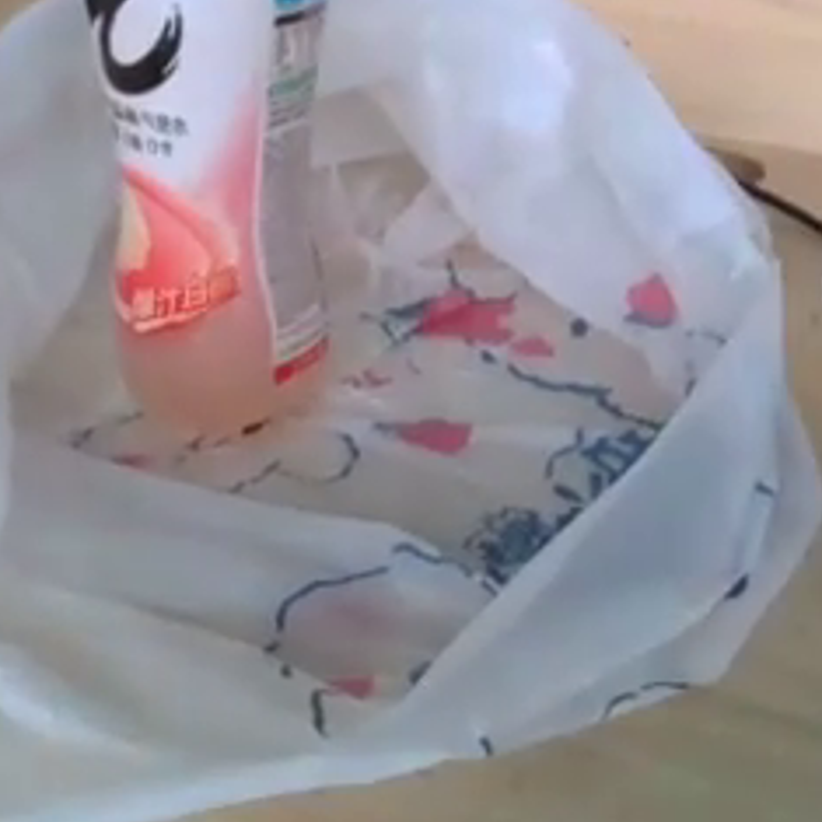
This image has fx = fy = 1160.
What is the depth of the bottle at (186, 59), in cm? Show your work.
Physical span ≈ 6.0 cm
Edges: (96, 59), (316, 59)
Apparent span = 316 - 96 = 220 px
Depth = focal length * physical span / apparent span = 1160 * 6.0 / 220 = 31.6 cm
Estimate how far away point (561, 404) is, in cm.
38.2
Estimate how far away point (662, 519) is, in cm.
29.0
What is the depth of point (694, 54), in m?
0.572
